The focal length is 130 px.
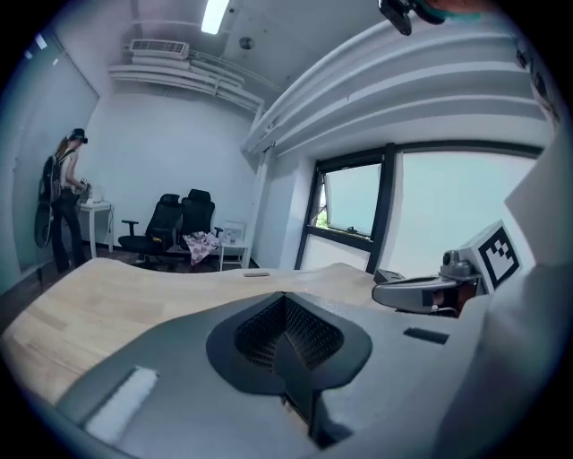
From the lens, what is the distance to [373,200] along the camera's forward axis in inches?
47.55

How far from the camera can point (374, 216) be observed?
102.8 cm

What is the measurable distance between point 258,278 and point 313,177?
1.519 m

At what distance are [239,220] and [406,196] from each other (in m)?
2.340

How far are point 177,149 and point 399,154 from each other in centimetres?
282.8

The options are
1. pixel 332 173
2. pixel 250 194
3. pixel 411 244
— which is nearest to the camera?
pixel 411 244

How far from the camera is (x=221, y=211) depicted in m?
2.182

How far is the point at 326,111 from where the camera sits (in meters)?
1.022

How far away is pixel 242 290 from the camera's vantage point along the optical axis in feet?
1.354

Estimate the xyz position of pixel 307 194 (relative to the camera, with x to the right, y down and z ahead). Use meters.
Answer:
(0.284, -0.427, 1.681)

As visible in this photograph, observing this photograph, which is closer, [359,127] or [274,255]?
[359,127]

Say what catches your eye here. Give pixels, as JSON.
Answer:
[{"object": "person", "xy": [63, 202]}]

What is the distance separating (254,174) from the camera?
2406mm

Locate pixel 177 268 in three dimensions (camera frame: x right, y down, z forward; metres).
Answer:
(-1.513, 0.576, 1.585)

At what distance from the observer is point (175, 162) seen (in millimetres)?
1650

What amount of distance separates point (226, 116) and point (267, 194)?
1.657m

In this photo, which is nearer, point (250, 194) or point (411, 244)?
point (411, 244)

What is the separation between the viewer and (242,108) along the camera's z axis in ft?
6.616
